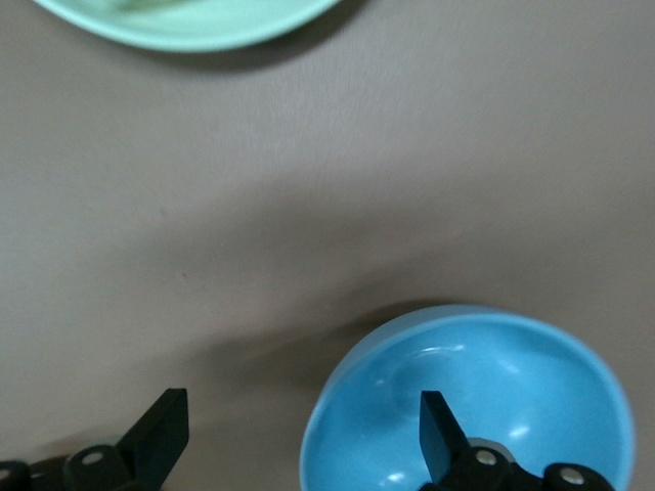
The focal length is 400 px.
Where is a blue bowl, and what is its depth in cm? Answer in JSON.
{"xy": [524, 388], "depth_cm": 19.3}
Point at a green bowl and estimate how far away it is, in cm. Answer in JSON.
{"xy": [154, 25], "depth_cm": 15.5}
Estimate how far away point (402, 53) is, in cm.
17.6
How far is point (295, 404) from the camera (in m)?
0.214
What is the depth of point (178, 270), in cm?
19.7
